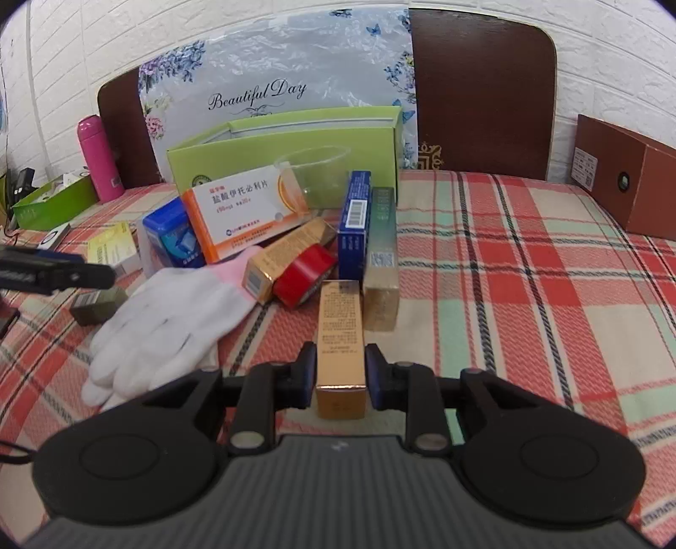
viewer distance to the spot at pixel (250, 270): 21.0 centimetres
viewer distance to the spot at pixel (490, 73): 32.9 centimetres
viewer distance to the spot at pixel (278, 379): 9.3 centimetres
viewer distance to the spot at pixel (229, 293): 21.1 centimetres
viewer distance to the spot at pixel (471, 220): 29.9 centimetres
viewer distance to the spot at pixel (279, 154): 30.4 centimetres
